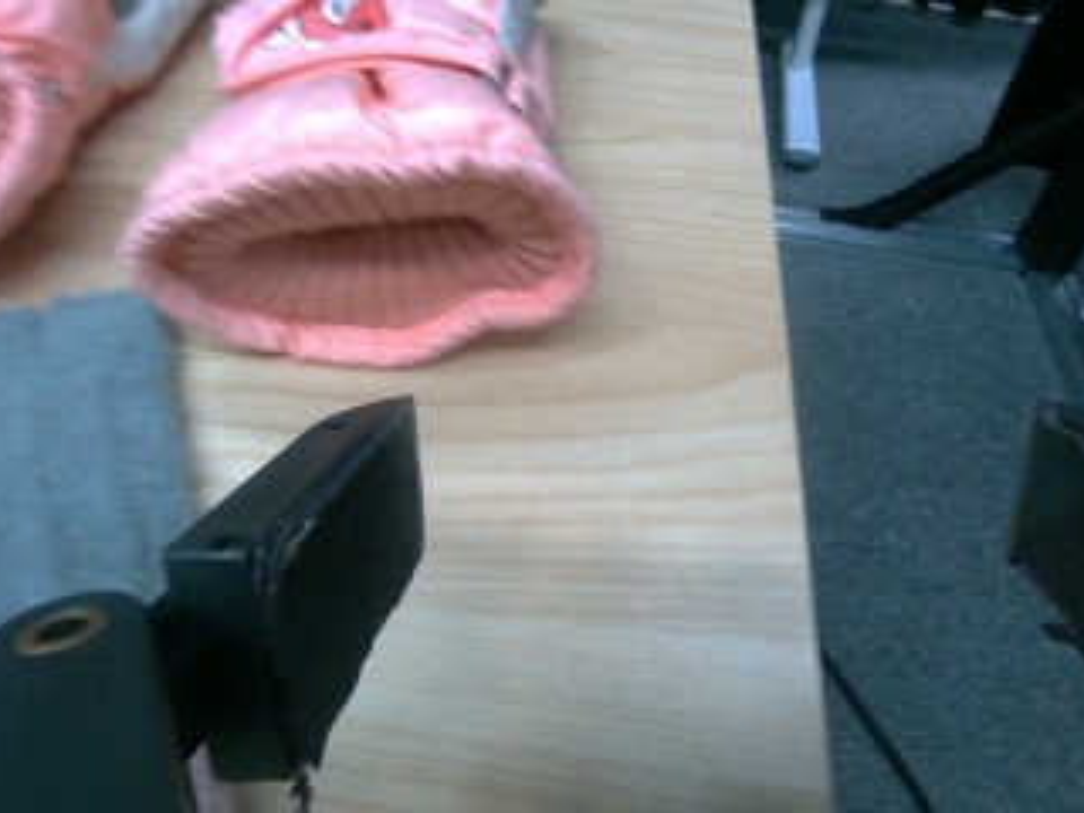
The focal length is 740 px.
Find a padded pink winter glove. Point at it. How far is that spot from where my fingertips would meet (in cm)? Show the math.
Where the fingertips would meet: at (700, 448), depth ≈ 11.2 cm
Padded pink winter glove: at (360, 228), depth ≈ 16.5 cm
Forward = object depth - fingertip depth = 16.5 - 11.2 = 5.3 cm
Right of the fingertips ≈ -7.2 cm
Down from the fingertips ≈ -4.6 cm
Distance = √(forward² + right² + down²) = √(5.3² + (-7.2)² + (-4.6)²) = 10.1 cm
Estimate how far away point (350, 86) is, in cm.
15.2
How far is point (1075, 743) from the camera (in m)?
0.75
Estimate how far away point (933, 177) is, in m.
1.20
